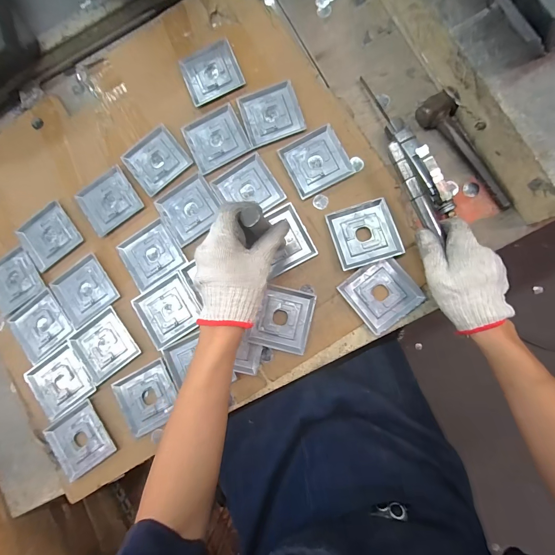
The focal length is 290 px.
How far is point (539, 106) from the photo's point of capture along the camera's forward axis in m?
0.36

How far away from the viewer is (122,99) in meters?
0.50

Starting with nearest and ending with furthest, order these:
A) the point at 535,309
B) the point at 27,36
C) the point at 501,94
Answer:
the point at 501,94 < the point at 27,36 < the point at 535,309

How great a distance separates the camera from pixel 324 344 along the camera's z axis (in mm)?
430

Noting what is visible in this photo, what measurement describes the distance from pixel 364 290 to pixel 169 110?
0.43 m

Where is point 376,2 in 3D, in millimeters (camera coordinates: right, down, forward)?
(158, -438, 467)

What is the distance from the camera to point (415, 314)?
1.376ft

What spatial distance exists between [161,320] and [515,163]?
0.54 m

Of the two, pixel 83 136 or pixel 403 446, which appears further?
pixel 83 136

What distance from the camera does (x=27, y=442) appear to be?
18.99 inches

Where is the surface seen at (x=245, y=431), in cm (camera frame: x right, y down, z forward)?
(-5.0, 24.5, 46.8)

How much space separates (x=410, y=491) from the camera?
1.203ft

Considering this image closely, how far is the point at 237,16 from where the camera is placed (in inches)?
19.04

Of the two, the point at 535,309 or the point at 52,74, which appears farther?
the point at 535,309

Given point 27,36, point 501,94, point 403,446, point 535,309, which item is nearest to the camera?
point 501,94

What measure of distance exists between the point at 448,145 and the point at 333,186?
176mm

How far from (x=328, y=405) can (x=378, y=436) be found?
85 millimetres

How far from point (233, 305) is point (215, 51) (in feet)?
1.42

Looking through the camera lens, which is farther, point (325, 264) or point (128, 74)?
point (128, 74)

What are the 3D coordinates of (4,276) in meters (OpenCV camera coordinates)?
(-0.453, -0.002, 0.488)

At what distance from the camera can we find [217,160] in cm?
46.9

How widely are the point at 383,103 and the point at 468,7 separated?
0.14 m

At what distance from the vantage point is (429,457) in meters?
0.41
